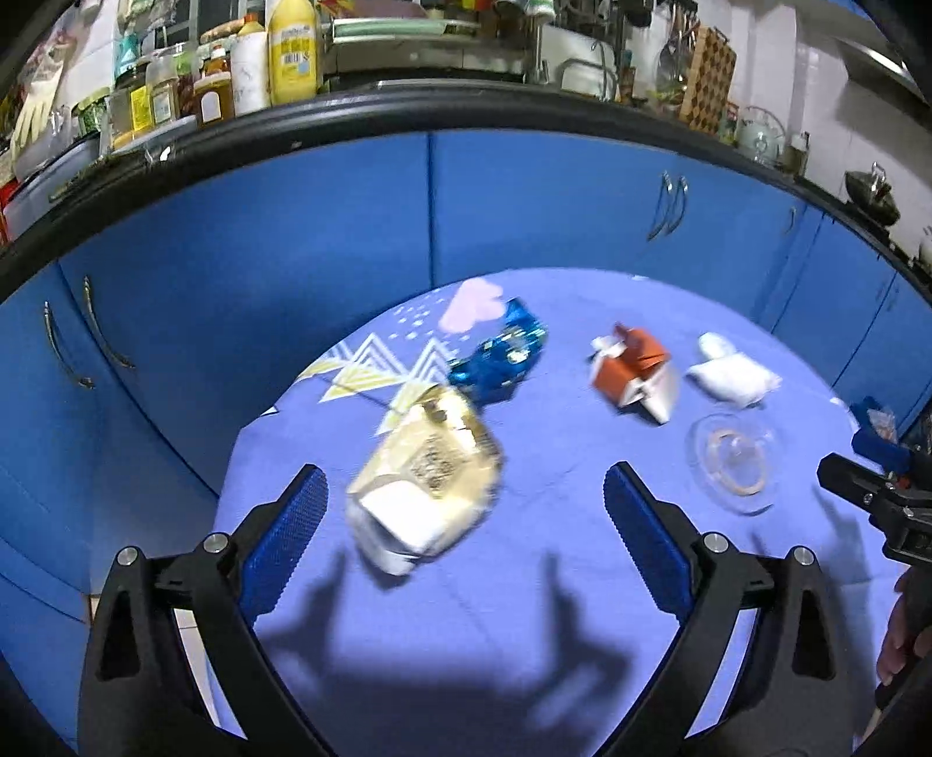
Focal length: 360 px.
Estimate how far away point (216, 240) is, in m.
0.229
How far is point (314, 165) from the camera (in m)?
0.233
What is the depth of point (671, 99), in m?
0.760
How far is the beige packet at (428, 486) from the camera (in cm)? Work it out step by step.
Physical span ≈ 6.0 cm
Edges: (376, 449), (479, 522)
Span in pixels = √((479 − 376)² + (522 − 449)²) = 126 px
Distance from the camera = focal length × physical span / span in pixels = 360 × 6.0 / 126 = 17.1 cm
